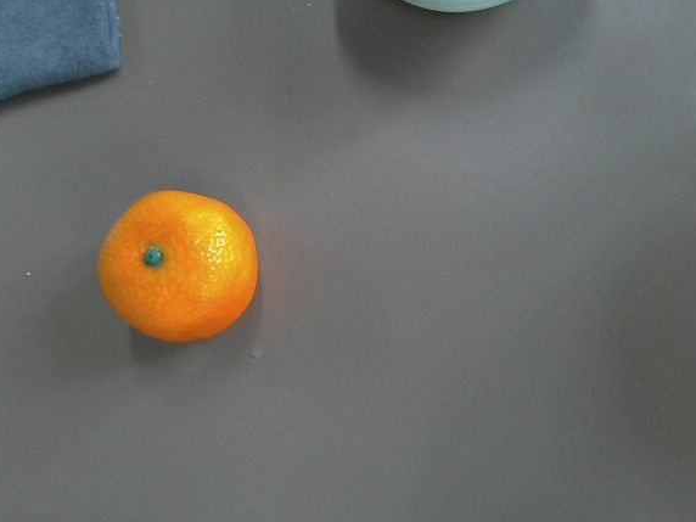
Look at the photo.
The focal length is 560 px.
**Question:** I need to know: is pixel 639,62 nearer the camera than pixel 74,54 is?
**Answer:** Yes

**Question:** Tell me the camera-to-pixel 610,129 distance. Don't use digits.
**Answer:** Twenty-eight centimetres

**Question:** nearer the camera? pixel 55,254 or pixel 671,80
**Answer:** Pixel 671,80

